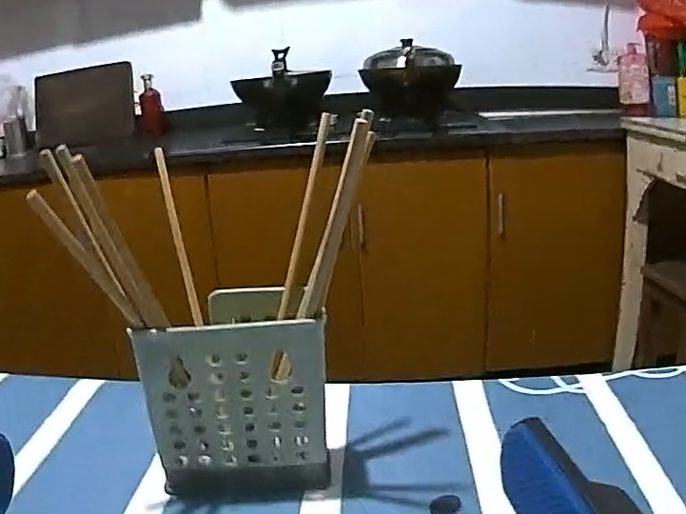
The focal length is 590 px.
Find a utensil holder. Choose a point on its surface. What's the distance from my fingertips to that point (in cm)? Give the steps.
Where the fingertips would meet: at (263, 420), depth ≈ 12.9 cm
Utensil holder: at (230, 429), depth ≈ 40.7 cm
Ahead = object depth − fingertip depth = 40.7 − 12.9 = 27.8 cm
Right of the fingertips ≈ -2.1 cm
Down from the fingertips ≈ 8.5 cm
Straight-line distance = √(ahead² + right² + down²) = √(27.8² + (-2.1)² + 8.5²) = 29.1 cm
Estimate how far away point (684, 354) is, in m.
1.052
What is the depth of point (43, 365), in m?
1.861
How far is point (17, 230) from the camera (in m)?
1.714
